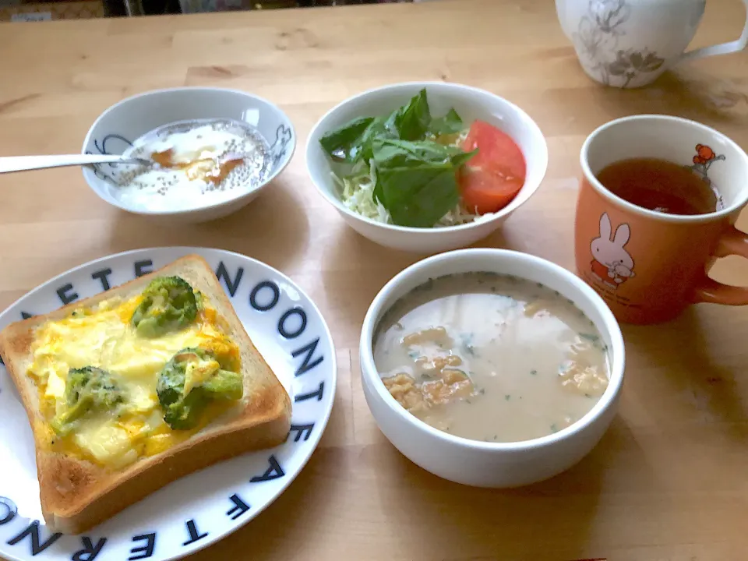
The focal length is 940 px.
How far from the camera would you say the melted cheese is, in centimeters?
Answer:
About 47.1 cm
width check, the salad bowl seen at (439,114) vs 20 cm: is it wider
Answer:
No
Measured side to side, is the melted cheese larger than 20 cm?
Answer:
No
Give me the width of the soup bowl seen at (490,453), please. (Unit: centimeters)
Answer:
About 11.6 cm
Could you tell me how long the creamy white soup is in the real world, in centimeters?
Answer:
About 11.1 cm
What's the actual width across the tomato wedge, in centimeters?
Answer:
About 3.8 cm
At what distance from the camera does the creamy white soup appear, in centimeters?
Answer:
About 45.3 cm
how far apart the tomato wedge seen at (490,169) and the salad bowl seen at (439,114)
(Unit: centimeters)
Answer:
About 7.7 cm
